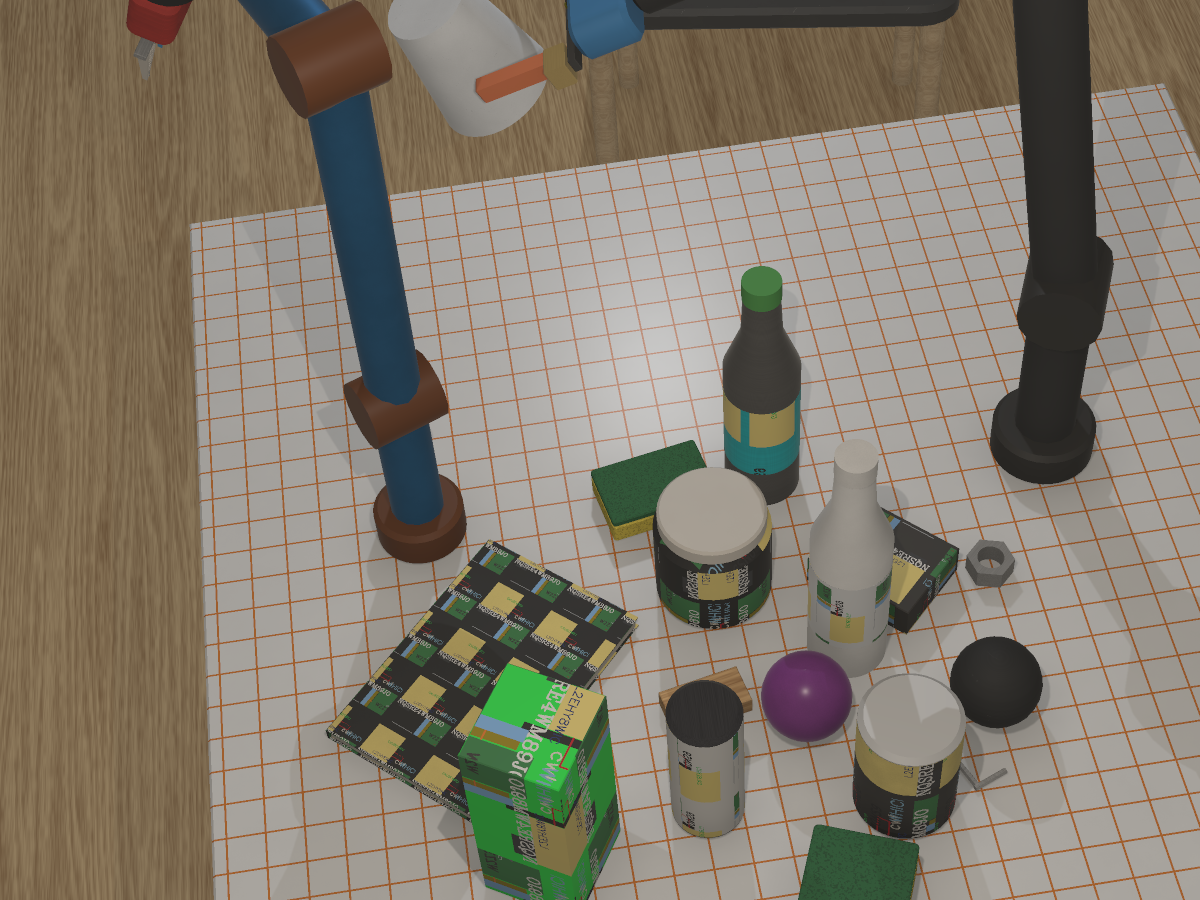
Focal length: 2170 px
Point (703, 706) appears at a camera distance of 147 centimeters.
Along the camera's viewing axis, the can seen at (907, 755) is 146 centimeters out.
Looking at point (130, 883) and the jar seen at (712, 548), the camera sits closer to the jar seen at (712, 548).
The camera is separated from point (32, 581) by 256 centimeters.
Between the box seen at (541, 787) and point (636, 601), the greater distance from the camera belongs to point (636, 601).
